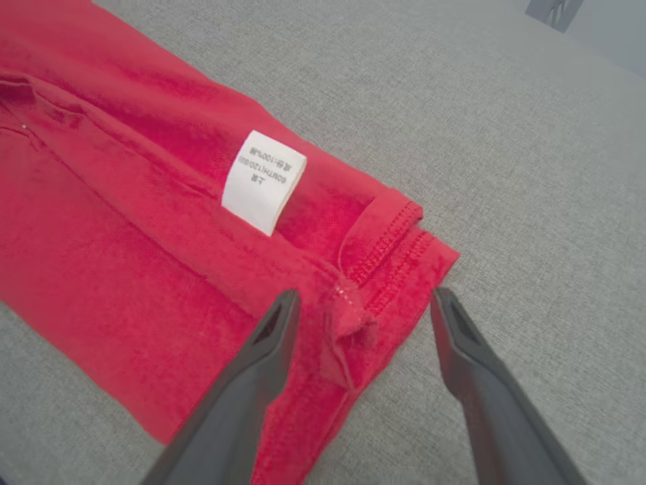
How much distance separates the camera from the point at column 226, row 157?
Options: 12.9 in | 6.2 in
6.2 in

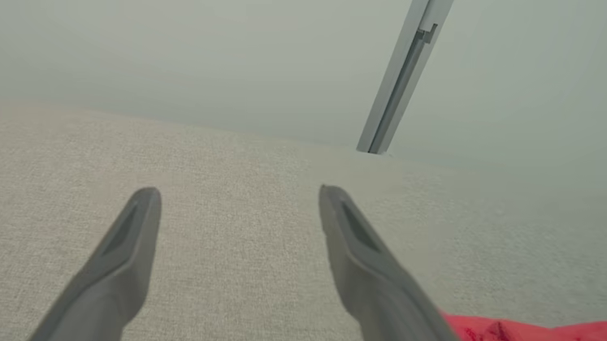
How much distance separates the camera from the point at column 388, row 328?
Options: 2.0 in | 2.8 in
2.8 in

